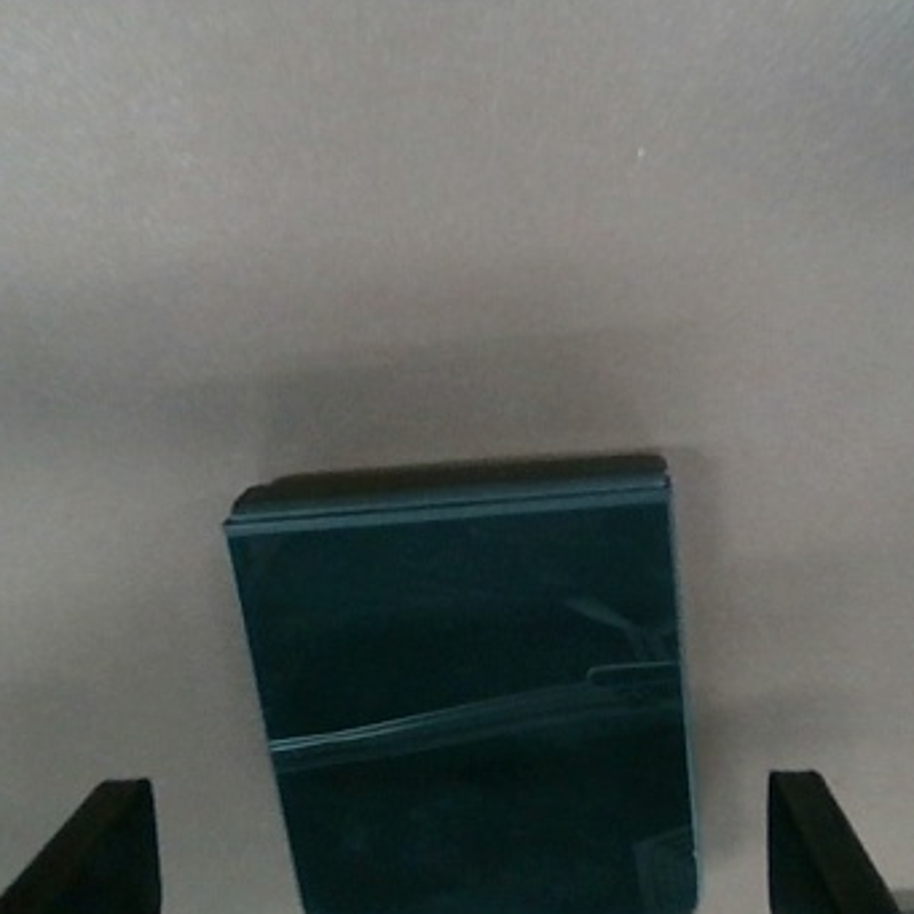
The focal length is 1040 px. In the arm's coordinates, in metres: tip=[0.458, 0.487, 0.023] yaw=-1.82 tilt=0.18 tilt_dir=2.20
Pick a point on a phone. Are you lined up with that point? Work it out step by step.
Phone: at (465, 695)
Where the gripper would land: (467, 780)
Gap right in the picture ~ 0.000 m
Gap up in the picture ~ 0.016 m
Picture right, in the arm's axes = (cos(yaw), sin(yaw)) = (cos(-1.82), sin(-1.82)) = (-0.247, -0.969)
Picture up, in the arm's axes = (-sin(yaw), cos(yaw)) = (0.969, -0.247)
Move = gap right * picture right + gap up * picture up = 0.000 * (-0.247, -0.969) + 0.016 * (0.969, -0.247) = (0.016, -0.004) m
Goal = tip + move = (0.458, 0.487) + (0.016, -0.004) = (0.474, 0.483) m
Length of the move = sqrt(0.016**2 + (-0.004)**2) = 0.016 m
Lined up (within 0.02 m)? 0.016 < 0.02, so yes
